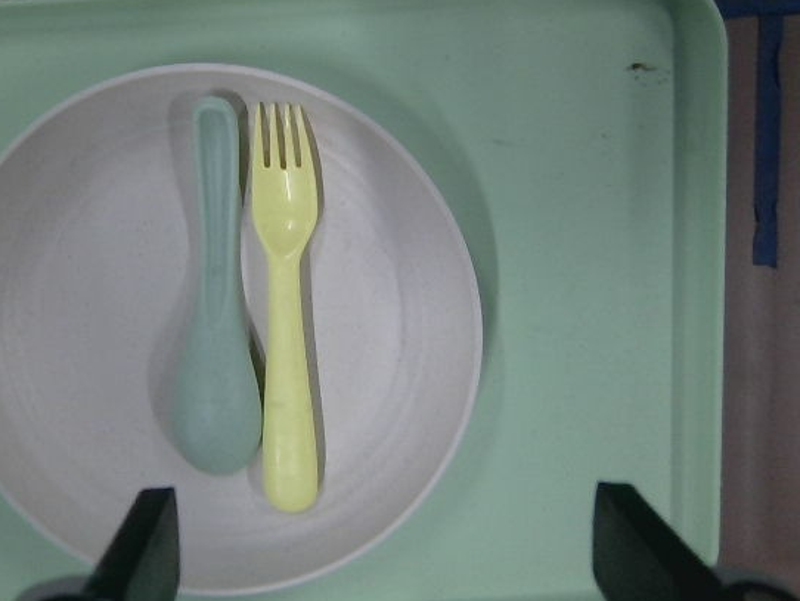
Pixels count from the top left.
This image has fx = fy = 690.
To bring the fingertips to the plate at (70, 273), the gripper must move 12 centimetres to the left, 4 centimetres up and 12 centimetres forward.
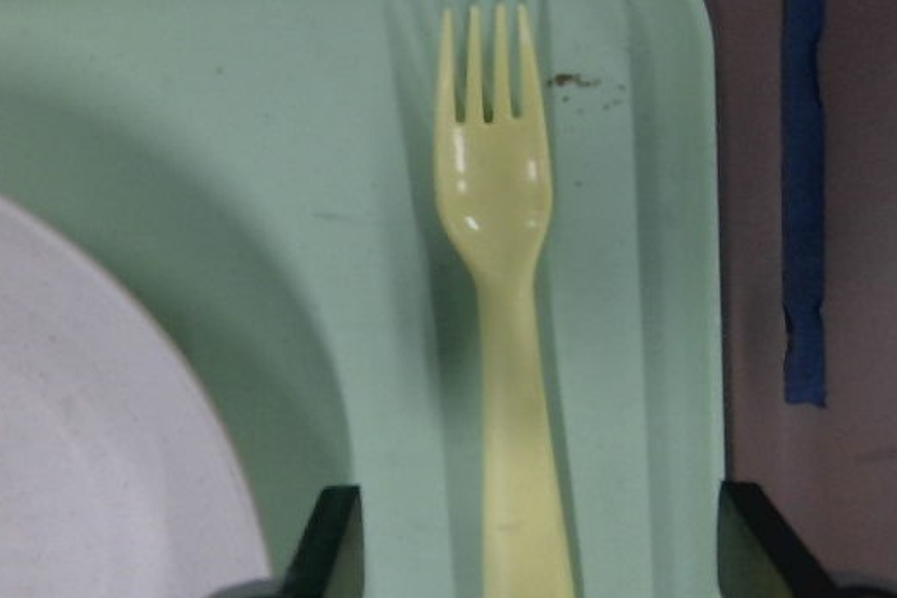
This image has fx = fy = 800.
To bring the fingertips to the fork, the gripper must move 1 centimetre to the left, 7 centimetres up and 2 centimetres forward.
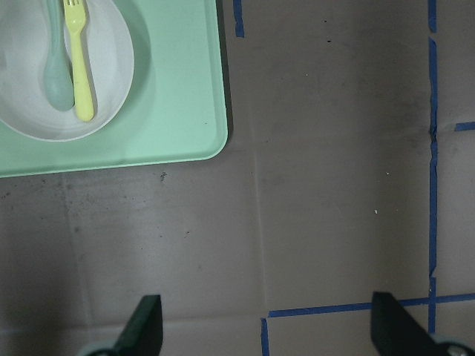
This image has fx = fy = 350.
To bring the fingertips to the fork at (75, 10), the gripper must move 21 centimetres to the left, 23 centimetres up and 27 centimetres forward.
